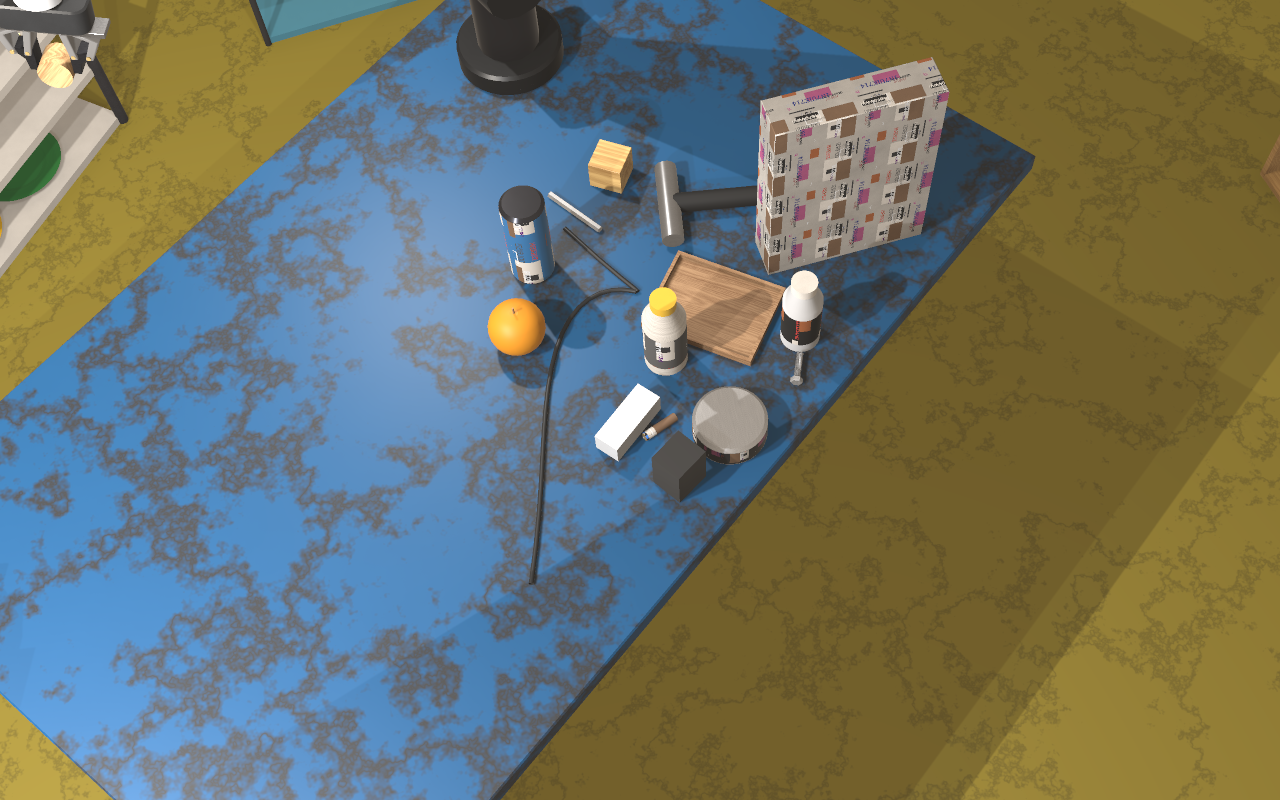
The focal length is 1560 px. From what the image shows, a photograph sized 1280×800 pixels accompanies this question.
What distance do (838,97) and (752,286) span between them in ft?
0.936

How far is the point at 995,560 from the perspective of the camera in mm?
2540

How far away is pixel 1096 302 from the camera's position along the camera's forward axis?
2765mm

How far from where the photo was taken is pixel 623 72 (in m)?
2.020

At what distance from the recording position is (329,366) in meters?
1.828

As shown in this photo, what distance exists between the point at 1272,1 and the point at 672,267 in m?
1.826

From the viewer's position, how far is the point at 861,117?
1643 millimetres

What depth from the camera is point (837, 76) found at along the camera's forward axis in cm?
200.2

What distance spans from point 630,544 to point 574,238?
40.8cm

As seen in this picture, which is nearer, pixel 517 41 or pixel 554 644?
pixel 554 644

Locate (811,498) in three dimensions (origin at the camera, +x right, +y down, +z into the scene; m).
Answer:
(0.287, 0.165, 2.607)

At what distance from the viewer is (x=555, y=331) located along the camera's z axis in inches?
72.35

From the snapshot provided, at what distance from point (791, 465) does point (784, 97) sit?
3.547ft

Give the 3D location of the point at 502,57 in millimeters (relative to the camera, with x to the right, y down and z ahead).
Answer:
(-175, -437, 1986)

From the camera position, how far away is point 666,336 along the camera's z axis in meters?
1.725

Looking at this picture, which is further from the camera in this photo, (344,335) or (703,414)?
(344,335)

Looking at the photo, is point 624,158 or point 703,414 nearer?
point 703,414

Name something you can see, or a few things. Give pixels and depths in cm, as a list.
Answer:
- block (628, 422): 174.4 cm
- can (730, 425): 172.9 cm
